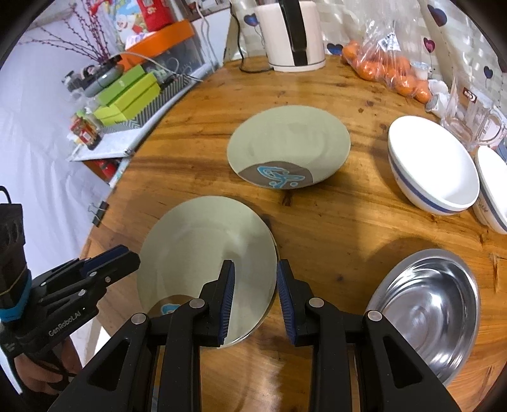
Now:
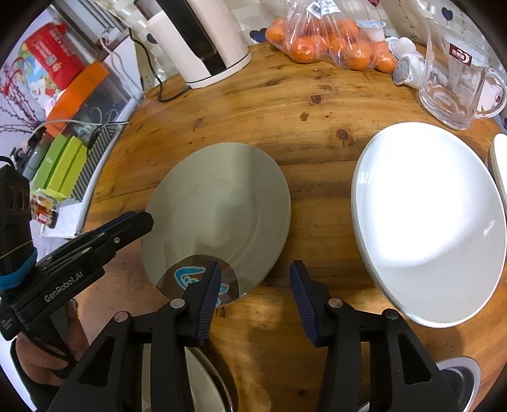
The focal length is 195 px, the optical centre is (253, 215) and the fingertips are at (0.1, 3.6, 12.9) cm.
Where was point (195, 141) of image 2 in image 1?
[279, 102]
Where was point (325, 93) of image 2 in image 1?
[376, 102]
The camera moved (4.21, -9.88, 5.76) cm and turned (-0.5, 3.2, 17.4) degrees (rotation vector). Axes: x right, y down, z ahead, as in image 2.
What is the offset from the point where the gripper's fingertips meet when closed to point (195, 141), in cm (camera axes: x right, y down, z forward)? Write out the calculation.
In image 1: (279, 102)
Lens distortion: too large to triangulate
Depth: about 22.8 cm
Right of the camera: about -7.4 cm
Down from the camera: about -9.4 cm
Offset = (right, down, depth) - fingertips = (-7.4, -9.4, 22.8) - (0.1, 3.6, 12.9) = (-7.5, -13.0, 9.9) cm
Would the fingertips close on that exact spot? no
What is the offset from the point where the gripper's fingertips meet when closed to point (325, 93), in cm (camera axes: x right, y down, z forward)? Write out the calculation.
In image 1: (376, 102)
Lens distortion: too large to triangulate
Depth: about 18.8 cm
Right of the camera: about 8.6 cm
Down from the camera: about -14.5 cm
Offset = (right, down, depth) - fingertips = (8.6, -14.5, 18.8) - (0.1, 3.6, 12.9) = (8.5, -18.1, 5.9) cm
Would the fingertips close on that exact spot? no
